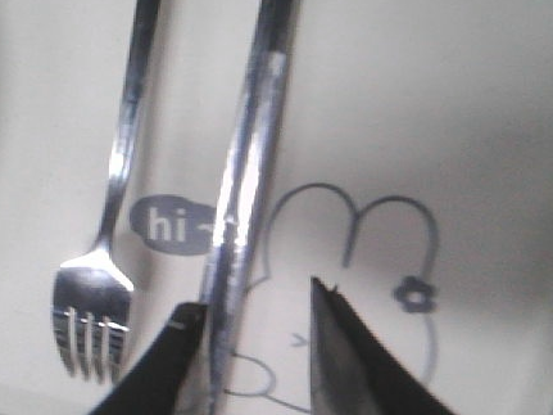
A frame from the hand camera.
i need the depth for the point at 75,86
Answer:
~7.1 inches
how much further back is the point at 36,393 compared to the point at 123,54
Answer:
~1.3 inches
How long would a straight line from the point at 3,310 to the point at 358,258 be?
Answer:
~4.5 inches
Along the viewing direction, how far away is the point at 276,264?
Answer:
~7.4 inches
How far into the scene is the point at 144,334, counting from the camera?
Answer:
~7.9 inches
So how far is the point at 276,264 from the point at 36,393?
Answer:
~3.7 inches
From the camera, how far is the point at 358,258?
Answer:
~7.2 inches
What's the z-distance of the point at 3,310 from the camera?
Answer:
~8.0 inches
